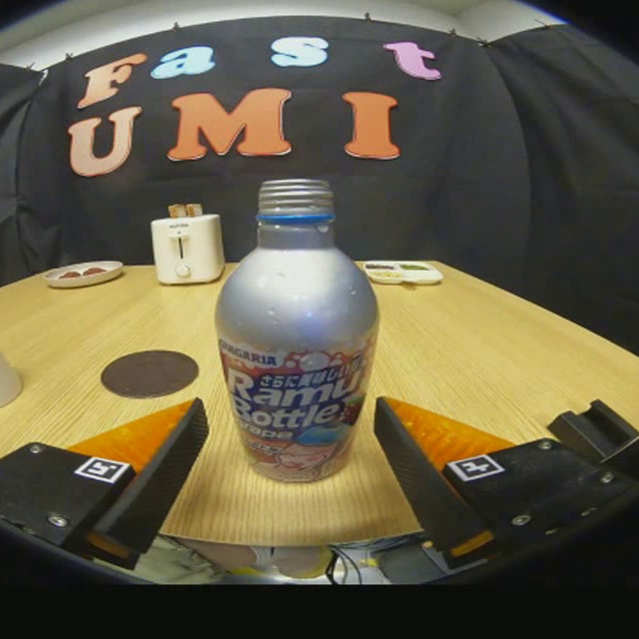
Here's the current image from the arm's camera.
Which side of the image would the oblong tray near (401,272) move toward on its way to the bottle, the left or the right? Format: JSON
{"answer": "left"}
In this wrist-camera image, is the bottle closer to the camera than the oblong tray near (401,272) or farther from it? Format: JSON
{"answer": "closer"}
Does the width of the bottle exceed 0.03 meters? Format: JSON
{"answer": true}
